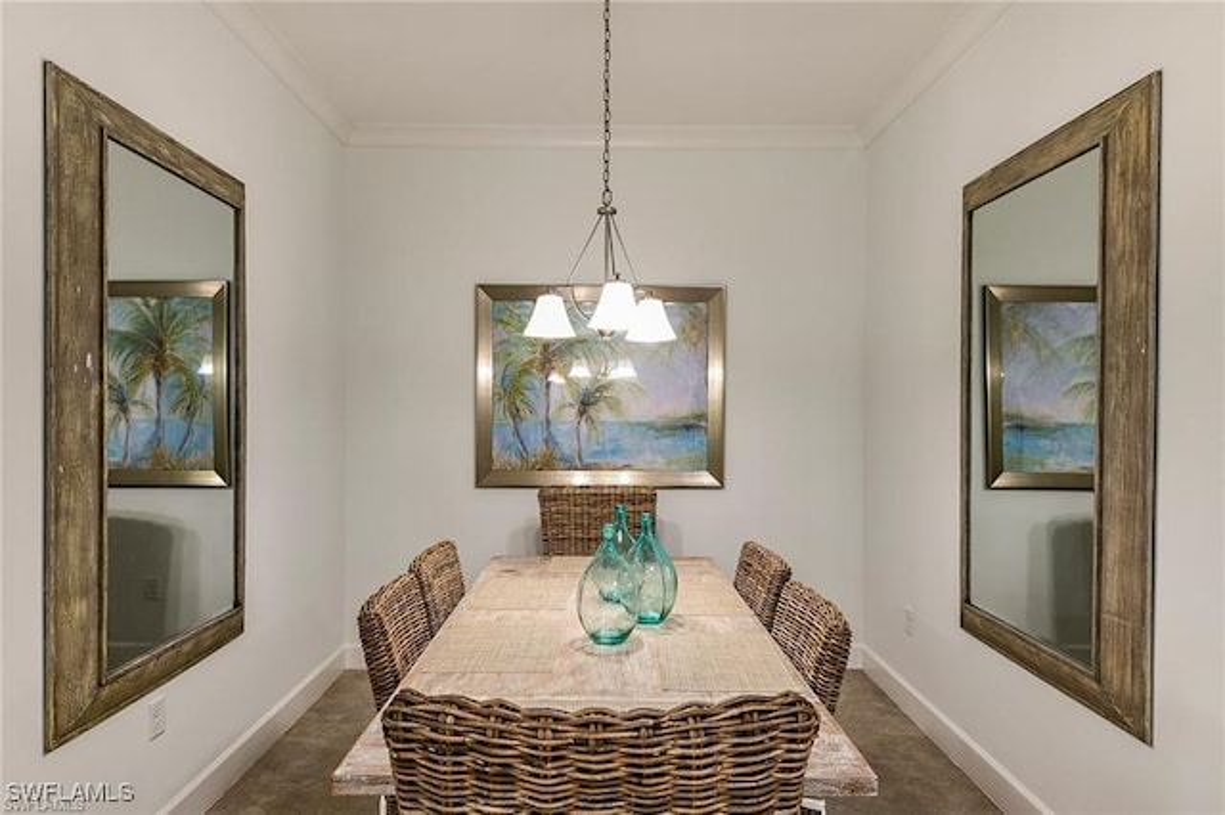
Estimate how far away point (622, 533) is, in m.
2.293
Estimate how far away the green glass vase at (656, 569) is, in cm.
222.2
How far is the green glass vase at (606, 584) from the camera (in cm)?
206.4
